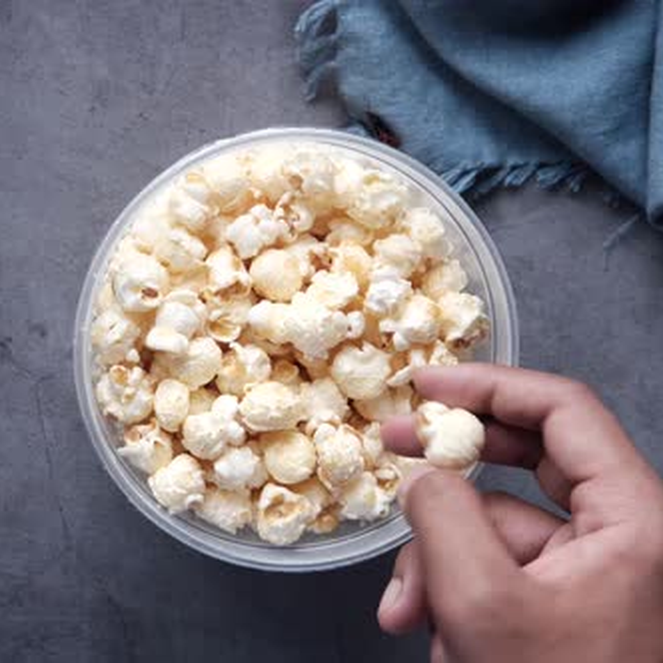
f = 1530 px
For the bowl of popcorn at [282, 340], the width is 15.4 centimetres.
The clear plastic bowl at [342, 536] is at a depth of 54.3 centimetres.
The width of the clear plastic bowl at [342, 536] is 15.9 centimetres.
